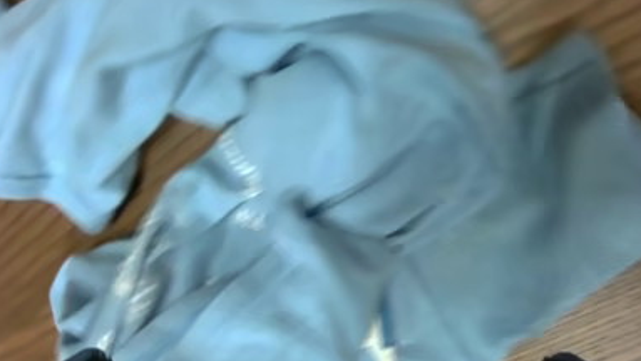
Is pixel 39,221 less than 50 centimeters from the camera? Yes
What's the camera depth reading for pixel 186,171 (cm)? Estimated at 25 centimeters.
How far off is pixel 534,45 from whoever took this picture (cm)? Depth: 23 centimeters.
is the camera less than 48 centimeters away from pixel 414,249 Yes
